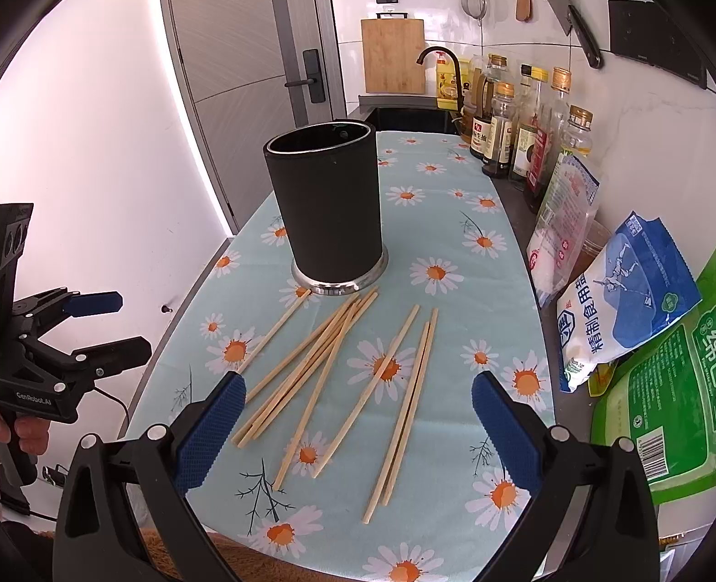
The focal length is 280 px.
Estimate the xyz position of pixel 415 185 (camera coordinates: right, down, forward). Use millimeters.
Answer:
(100, -186, 461)

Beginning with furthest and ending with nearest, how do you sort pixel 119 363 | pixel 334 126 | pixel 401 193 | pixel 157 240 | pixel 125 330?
pixel 157 240, pixel 125 330, pixel 401 193, pixel 334 126, pixel 119 363

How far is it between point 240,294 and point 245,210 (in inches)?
61.19

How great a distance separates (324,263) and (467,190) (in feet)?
1.023

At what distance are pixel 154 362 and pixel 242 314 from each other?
56.78 inches

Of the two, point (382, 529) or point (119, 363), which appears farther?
point (382, 529)

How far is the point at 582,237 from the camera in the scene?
197 mm

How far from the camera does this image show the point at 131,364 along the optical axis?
120 millimetres

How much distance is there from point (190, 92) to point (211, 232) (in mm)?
950

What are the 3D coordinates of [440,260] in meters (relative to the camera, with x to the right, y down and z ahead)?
(0.100, -0.038, 0.331)

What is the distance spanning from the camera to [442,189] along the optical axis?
447 mm

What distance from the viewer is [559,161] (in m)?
0.278

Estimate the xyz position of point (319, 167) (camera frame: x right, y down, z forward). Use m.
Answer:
(-0.031, -0.099, 0.207)

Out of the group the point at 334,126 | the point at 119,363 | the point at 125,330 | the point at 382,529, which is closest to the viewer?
the point at 119,363

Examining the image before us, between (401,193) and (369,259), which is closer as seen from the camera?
(369,259)

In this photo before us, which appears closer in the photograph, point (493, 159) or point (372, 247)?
point (372, 247)

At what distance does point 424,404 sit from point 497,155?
472mm

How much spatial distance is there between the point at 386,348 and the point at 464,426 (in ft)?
0.335

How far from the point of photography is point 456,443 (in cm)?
19.1

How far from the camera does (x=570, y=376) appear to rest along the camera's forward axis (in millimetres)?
201

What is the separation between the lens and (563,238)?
0.223 meters

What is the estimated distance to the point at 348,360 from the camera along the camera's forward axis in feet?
0.832

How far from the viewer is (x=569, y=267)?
0.736 feet
